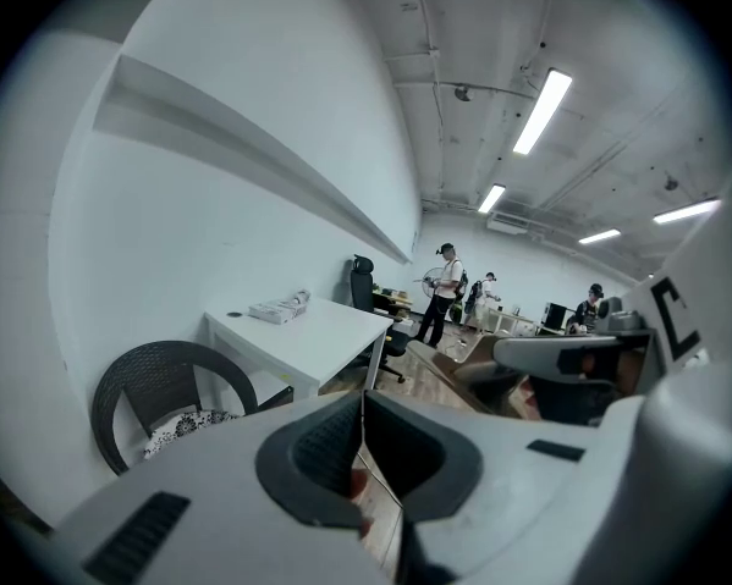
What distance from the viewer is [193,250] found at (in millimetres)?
532

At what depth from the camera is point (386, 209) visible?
80.42 inches

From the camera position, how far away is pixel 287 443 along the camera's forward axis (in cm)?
4.8

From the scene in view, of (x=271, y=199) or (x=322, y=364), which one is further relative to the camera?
(x=271, y=199)

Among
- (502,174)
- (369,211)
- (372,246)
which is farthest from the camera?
(502,174)

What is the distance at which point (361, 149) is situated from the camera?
119.4 centimetres

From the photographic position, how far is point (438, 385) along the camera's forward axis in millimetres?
1844

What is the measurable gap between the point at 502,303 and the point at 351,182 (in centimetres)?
508.7

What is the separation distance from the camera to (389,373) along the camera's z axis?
1920mm

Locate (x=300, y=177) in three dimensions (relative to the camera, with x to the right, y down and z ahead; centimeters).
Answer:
(-37.8, -67.4, 94.0)

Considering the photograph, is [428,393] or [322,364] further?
[428,393]

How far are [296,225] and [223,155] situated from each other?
557mm

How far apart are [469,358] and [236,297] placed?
92.7 centimetres

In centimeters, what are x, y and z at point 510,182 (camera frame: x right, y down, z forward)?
(292.7, -223.2, 289.5)

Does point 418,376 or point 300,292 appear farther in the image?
point 418,376

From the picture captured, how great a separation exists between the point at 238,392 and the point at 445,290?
9.153 ft

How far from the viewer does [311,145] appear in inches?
29.48

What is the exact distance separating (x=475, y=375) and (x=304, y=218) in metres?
1.203

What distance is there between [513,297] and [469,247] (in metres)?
1.836

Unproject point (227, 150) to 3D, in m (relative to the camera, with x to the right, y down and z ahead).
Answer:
(-0.558, -0.589, 0.535)

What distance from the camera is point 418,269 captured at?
5.064 meters

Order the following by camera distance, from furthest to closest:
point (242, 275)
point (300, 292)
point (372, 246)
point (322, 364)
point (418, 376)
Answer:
point (372, 246) > point (418, 376) > point (300, 292) > point (242, 275) > point (322, 364)

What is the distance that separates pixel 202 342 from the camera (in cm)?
61.0
